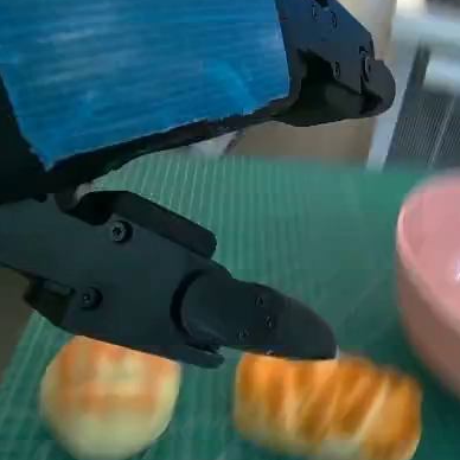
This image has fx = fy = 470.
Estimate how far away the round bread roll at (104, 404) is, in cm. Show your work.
Real span ~ 6.7 cm
Opposite edges: (40, 388), (169, 422)
Span in pixels = sqrt((169 - 40)**2 + (422 - 388)**2) = 133 px
Distance from the camera = focal length * real span / span in pixels = 470 * 6.7 / 133 = 23.7 cm
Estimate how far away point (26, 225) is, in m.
0.070
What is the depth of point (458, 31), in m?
0.928
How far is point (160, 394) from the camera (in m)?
0.241
